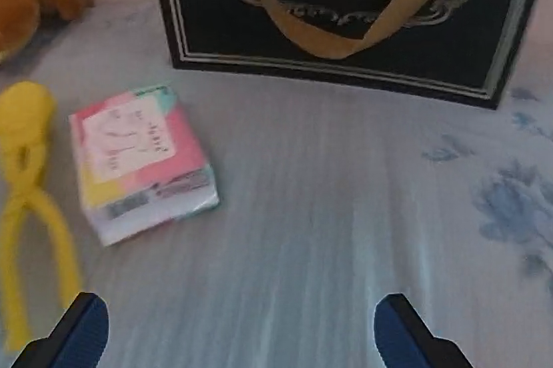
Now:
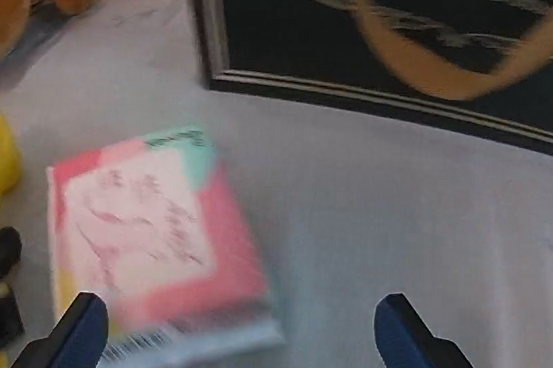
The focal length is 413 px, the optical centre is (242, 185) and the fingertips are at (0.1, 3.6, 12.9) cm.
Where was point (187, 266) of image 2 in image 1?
[159, 153]
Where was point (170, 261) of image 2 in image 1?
[149, 152]
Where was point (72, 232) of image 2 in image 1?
[90, 145]
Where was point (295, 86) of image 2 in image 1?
[234, 61]
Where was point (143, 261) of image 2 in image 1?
[133, 153]
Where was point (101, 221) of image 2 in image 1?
[108, 137]
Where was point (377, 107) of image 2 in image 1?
[292, 71]
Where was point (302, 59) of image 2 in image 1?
[237, 42]
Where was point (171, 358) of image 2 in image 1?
[150, 217]
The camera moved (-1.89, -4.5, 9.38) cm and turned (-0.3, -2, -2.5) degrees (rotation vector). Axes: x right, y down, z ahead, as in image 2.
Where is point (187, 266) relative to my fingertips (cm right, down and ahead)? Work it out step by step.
Match in image 1: (159, 153)
Lens distortion: small
Corrected for the turn = (159, 153) rotated by (0.3, 2, 2.5) degrees = (175, 148)
Disparity in y = 148 - 266 = -118 px
Pixels from centre = 148 - 185 = -37 px
Depth = (focal length * move down - pixels from centre * move ahead) / disparity = (413 * (-4.5) - (-37) * 9.38) / (-118) = (-1858.5 - (-347.06)) / (-118) = -1511.44 / (-118) = 12.8 cm
Right of the camera = (x - centre x) * depth / focal length = (187 - 242) * 12.8 / 413 = -1.7 cm
Down from the camera = (y - centre y) * depth / focal length = (266 - 185) * 12.8 / 413 = 2.5 cm
From the fingertips = (right, down, depth) - fingertips = (-1.7, 2.5, 12.8) - (0.1, 3.6, 12.9) = (-1.8, -1.1, -0.1) cm
Between the fingers? maybe
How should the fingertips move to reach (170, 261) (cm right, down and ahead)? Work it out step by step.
Match in image 1: (149, 152)
Lens distortion: small
Corrected for the turn = (149, 152) rotated by (0.3, 2, 2.5) degrees = (166, 146)
Disparity in y = 146 - 261 = -115 px
Pixels from centre = 146 - 185 = -39 px
Depth = (focal length * move down - pixels from centre * move ahead) / disparity = (413 * (-4.5) - (-39) * 9.38) / (-115) = (-1858.5 - (-365.82)) / (-115) = -1492.68 / (-115) = 13.0 cm
Right of the camera = (x - centre x) * depth / focal length = (170 - 242) * 13.0 / 413 = -2.3 cm
Down from the camera = (y - centre y) * depth / focal length = (261 - 185) * 13.0 / 413 = 2.4 cm
From the fingertips = (right, down, depth) - fingertips = (-2.3, 2.4, 13.0) - (0.1, 3.6, 12.9) = (-2.4, -1.2, 0.1) cm
Between the fingers? maybe
